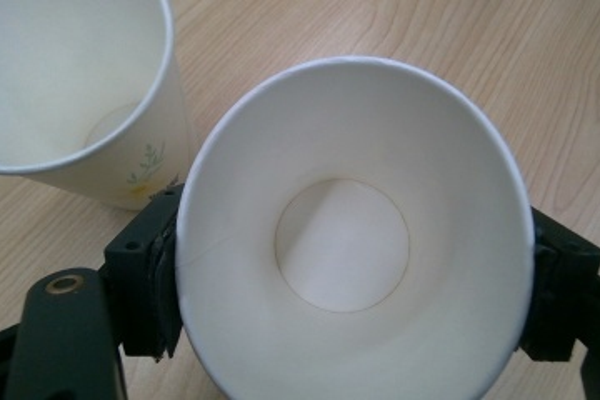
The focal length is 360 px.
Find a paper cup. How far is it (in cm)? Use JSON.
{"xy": [352, 242], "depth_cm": 12.0}
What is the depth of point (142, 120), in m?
0.092
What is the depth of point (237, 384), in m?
0.070
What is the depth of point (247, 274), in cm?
9.5
